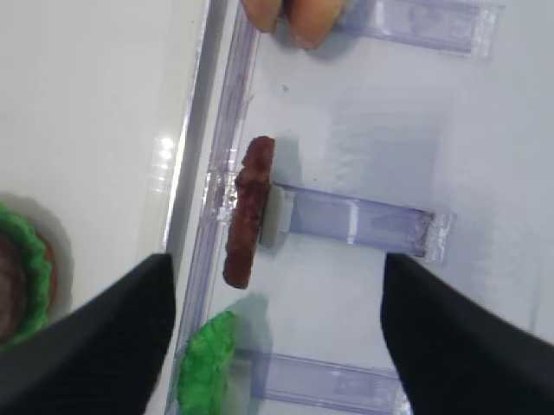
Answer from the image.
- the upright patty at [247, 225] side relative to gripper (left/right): left
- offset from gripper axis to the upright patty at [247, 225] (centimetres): 1.5 to the left / 2.4 down
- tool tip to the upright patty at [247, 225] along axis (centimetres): 8.7
